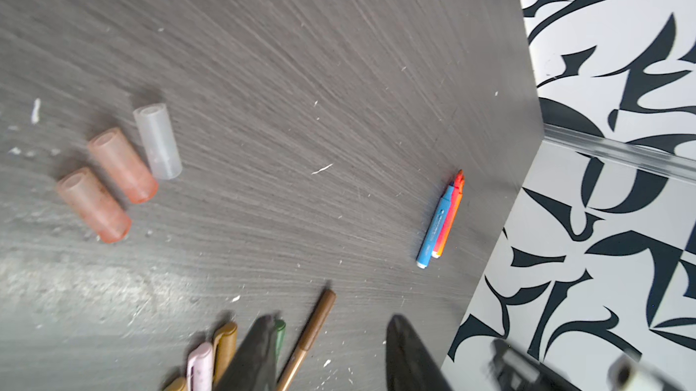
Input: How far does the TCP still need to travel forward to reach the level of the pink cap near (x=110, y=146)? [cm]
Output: Estimated 8 centimetres.
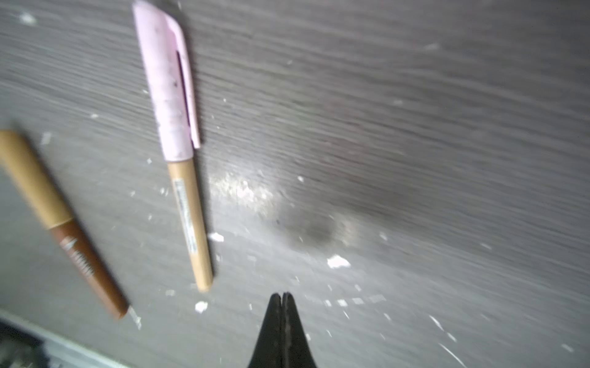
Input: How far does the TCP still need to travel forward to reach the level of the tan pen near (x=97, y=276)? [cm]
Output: Estimated 4 centimetres.
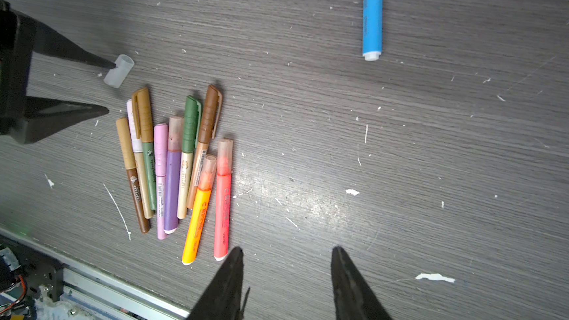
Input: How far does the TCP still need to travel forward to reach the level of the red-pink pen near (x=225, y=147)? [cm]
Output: Estimated 14 centimetres.
